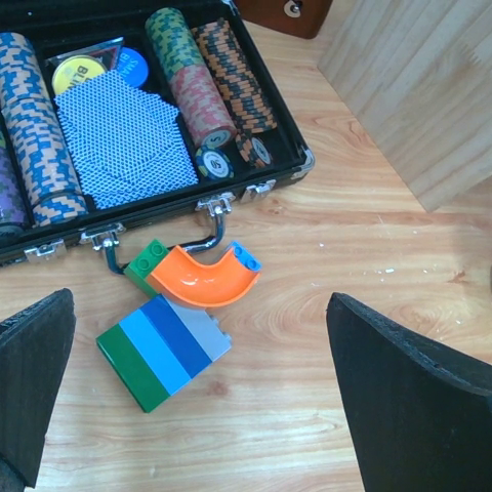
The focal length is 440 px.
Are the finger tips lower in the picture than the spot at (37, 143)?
yes
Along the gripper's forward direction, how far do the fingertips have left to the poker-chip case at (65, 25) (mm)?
327 mm
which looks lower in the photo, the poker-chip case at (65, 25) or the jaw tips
the jaw tips
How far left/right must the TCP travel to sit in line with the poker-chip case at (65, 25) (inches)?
left: 5.0 in
